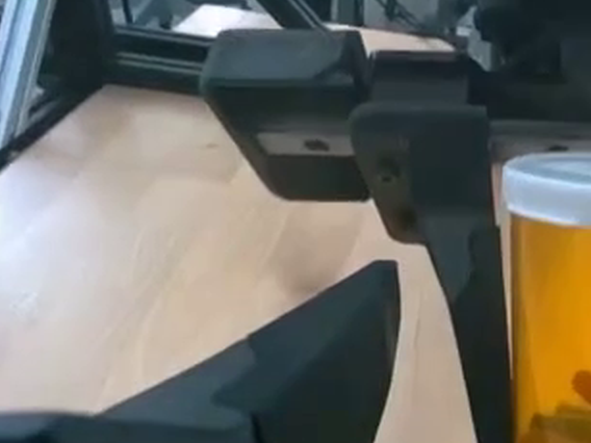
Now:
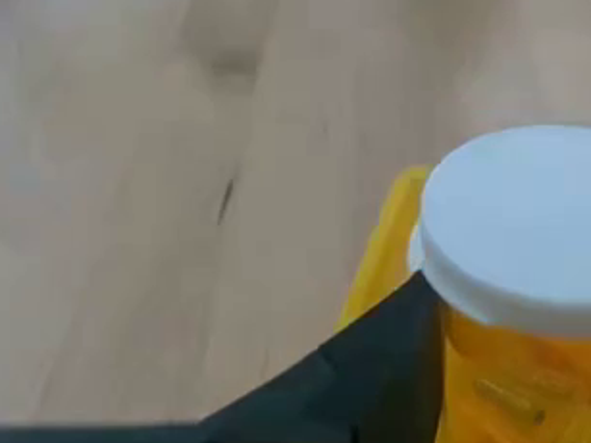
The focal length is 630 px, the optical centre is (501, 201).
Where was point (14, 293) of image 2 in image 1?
out of view
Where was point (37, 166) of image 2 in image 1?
[134, 368]
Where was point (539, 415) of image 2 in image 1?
moved
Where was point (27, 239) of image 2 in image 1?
out of view
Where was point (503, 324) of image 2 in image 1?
moved
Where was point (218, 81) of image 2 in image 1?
hidden
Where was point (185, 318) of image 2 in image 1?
out of view
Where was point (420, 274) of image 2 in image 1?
on the gripper
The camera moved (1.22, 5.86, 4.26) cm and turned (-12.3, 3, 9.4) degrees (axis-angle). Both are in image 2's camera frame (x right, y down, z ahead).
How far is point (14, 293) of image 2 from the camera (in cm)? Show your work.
Same point in image 1: out of view, so can't triangulate
Estimated depth ≈ 21.8 cm
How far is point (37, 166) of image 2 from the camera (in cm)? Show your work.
Same point in image 1: (134, 368)
Lens distortion: small
With the camera's turn undone = (134, 368) rotated by (12.3, -3, -9.4) degrees = (127, 291)
Disparity in y = 291 - 166 = 125 px
Pixels from centre = 291 - 201 = 90 px
Depth = (focal length × move down - pixels from centre × move ahead) / disparity = (630 × 5.86 - 90 × 4.26) / 125 = (3691.8 - 383.4) / 125 = 3308.4 / 125 = 26.5 cm
